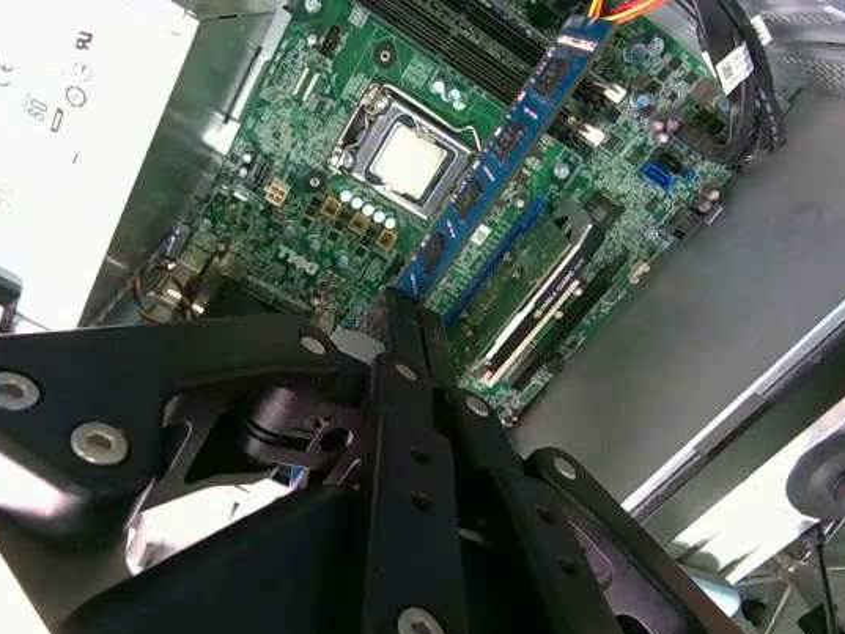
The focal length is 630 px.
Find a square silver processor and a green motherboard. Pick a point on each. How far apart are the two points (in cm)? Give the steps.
Square silver processor: at (397, 148), depth ≈ 33.5 cm
Green motherboard: at (306, 235), depth ≈ 36.7 cm
Offset in the image plane ≈ 6.5 cm
Depth offset = 36.7 - 33.5 = 3.2 cm
Straight-line distance = √(offset in the image plane² + depth offset²) = √(6.5² + 3.2²) = 7.2 cm
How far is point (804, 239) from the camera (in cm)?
27.1
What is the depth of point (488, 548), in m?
0.10
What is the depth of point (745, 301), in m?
0.28
